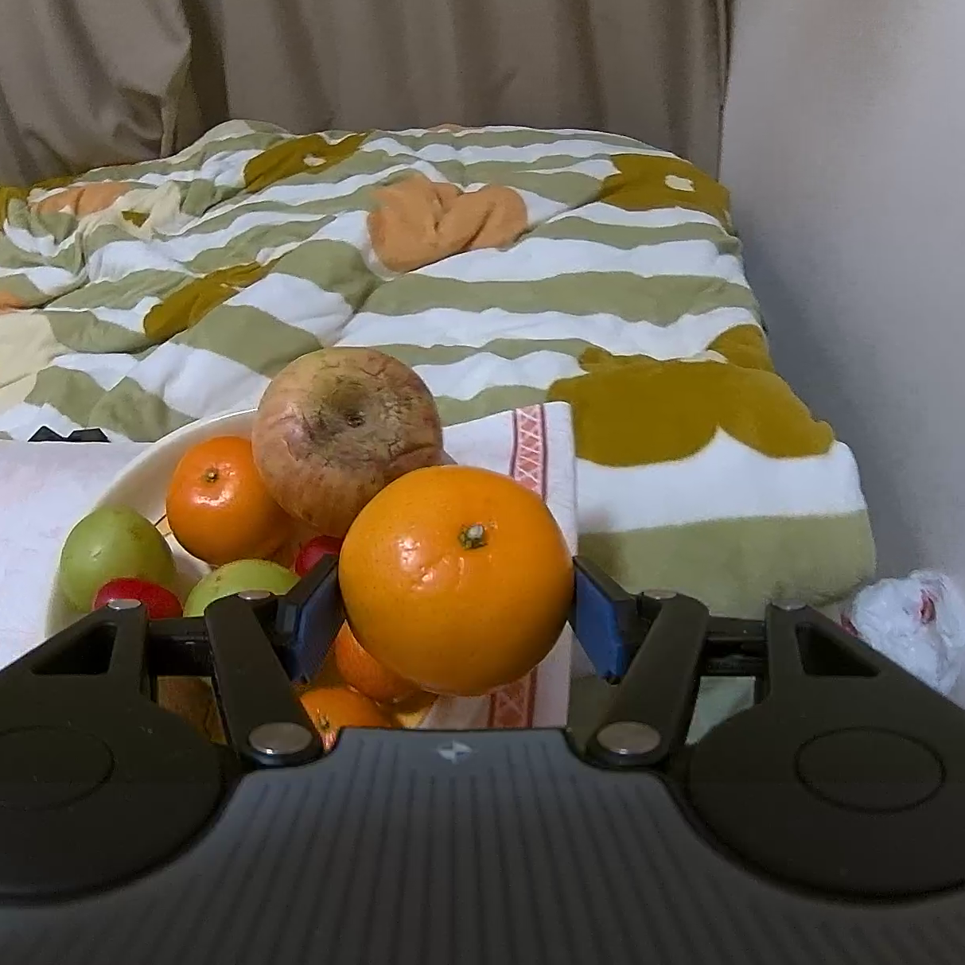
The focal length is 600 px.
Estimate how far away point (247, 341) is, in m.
0.604
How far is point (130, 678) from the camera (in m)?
0.067
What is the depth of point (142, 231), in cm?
90.2
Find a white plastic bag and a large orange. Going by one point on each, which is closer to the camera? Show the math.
White plastic bag: at (914, 620), depth ≈ 43.0 cm
Large orange: at (454, 566), depth ≈ 11.4 cm
Compare the depths: 11.4 < 43.0
Answer: large orange
